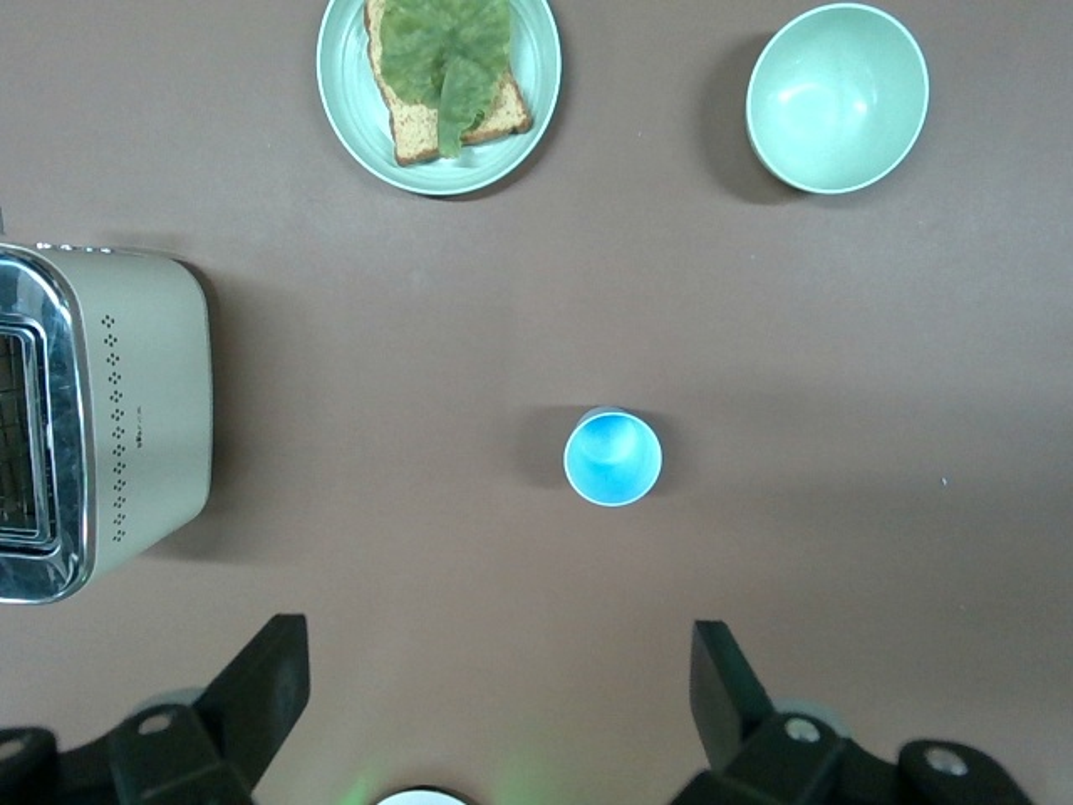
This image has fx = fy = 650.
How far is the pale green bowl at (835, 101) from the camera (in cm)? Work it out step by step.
Real size ≈ 13.3 cm
Edges: (746, 98), (927, 98)
Apparent size = 927 - 746 = 181 px
Distance from the camera = focal length * real size / apparent size = 650 * 13.3 / 181 = 47.8 cm
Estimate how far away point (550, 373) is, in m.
0.589
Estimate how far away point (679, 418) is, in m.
0.593
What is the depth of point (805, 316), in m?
0.570
